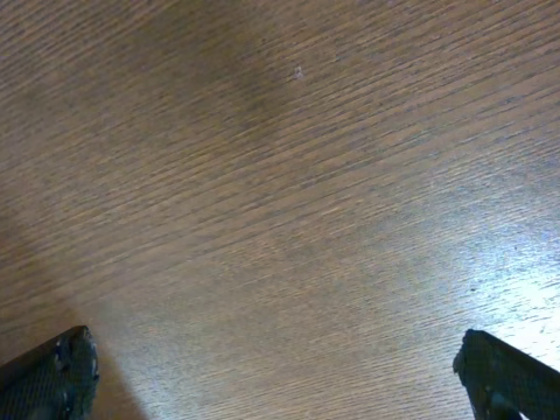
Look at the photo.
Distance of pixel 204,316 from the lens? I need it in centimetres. around 20 cm
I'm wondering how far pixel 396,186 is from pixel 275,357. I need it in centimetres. around 11 cm
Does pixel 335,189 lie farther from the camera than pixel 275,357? no
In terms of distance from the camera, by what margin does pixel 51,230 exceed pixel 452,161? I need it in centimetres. around 3 cm
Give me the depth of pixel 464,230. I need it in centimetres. around 17 cm
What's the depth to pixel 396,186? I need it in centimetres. around 17 cm
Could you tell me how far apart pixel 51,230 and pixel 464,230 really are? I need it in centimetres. around 20 cm
